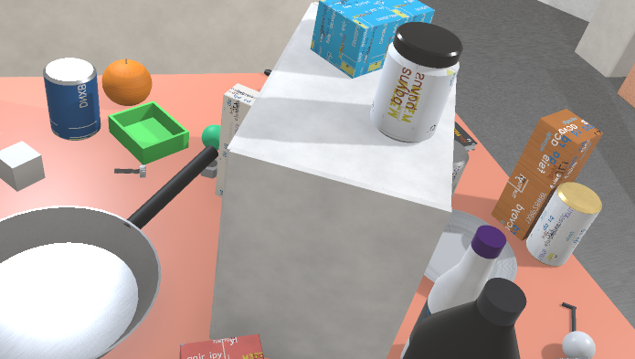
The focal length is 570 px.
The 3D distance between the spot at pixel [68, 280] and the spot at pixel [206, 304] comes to 16.9 cm.
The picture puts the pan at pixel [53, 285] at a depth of 70.2 cm.
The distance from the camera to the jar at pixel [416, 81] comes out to 50.6 cm.
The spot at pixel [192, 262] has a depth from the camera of 76.9 cm.
